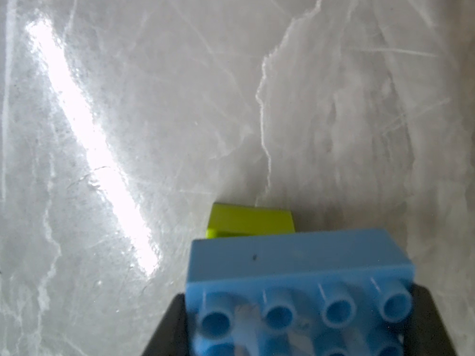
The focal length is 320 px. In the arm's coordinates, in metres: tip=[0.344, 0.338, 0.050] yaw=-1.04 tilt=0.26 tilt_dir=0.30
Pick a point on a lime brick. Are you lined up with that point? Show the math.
Lime brick: pixel (250, 219)
Going straight down, the gripper lands at: (263, 313)
Error right in the picture: about -0.004 m
Error up in the picture: about 0.014 m
Picture right, in the arm's axes = (cos(yaw), sin(yaw)) = (cos(-1.04), sin(-1.04)) = (0.506, -0.862)
Picture up, in the arm's axes = (-sin(yaw), cos(yaw)) = (0.862, 0.506)
Move = error right * picture right + error up * picture up = -0.004 * (0.506, -0.862) + 0.014 * (0.862, 0.506) = (0.010, 0.011) m
Goal = tip + move = (0.344, 0.338) + (0.010, 0.011) = (0.354, 0.349) m
Distance to move = sqrt(0.010^2 + 0.011^2) = 0.015 m
Lined up (within 0.02 m)? 0.015 < 0.02, so yes
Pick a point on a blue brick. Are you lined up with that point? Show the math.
Blue brick: pixel (300, 261)
Going straight down, the gripper lands at: (263, 313)
Error right in the picture: about 0.010 m
Error up in the picture: about 0.017 m
Picture right, in the arm's axes = (cos(yaw), sin(yaw)) = (cos(-1.04), sin(-1.04)) = (0.506, -0.862)
Picture up, in the arm's axes = (-sin(yaw), cos(yaw)) = (0.862, 0.506)
Move = error right * picture right + error up * picture up = 0.010 * (0.506, -0.862) + 0.017 * (0.862, 0.506) = (0.020, 0.000) m
Goal = tip + move = (0.344, 0.338) + (0.020, 0.000) = (0.364, 0.338) m
Distance to move = sqrt(0.020^2 + 0.000^2) = 0.02000 m
Lined up (within 0.02 m)? 0.02000 >= 0.02, so no
